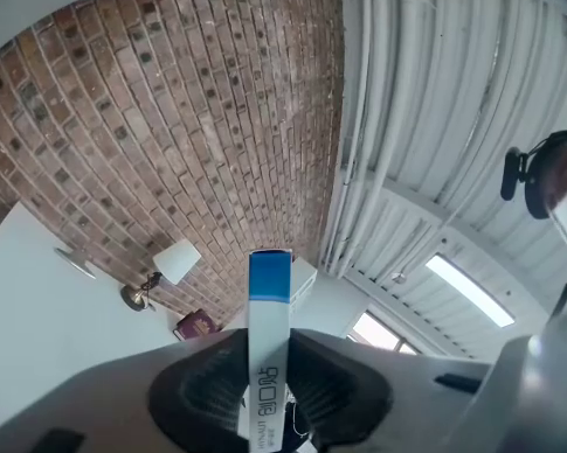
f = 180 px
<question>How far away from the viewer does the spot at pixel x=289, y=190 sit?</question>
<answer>1262 mm</answer>
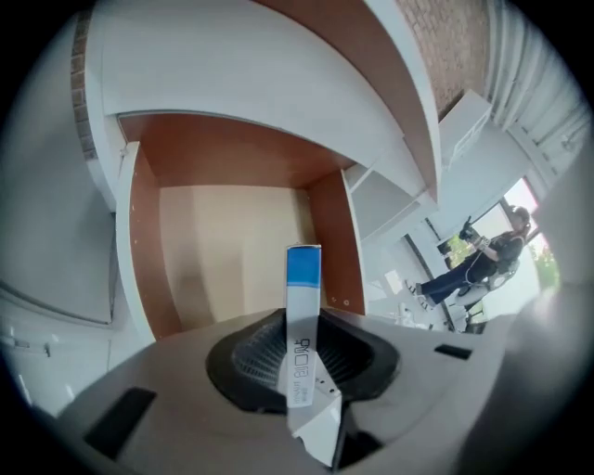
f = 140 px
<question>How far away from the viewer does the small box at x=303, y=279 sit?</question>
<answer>92 mm</answer>
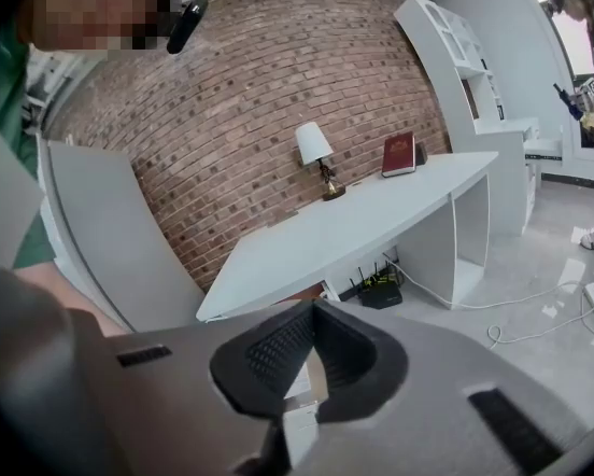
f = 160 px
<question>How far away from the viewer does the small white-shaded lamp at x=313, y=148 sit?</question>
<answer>657 mm</answer>
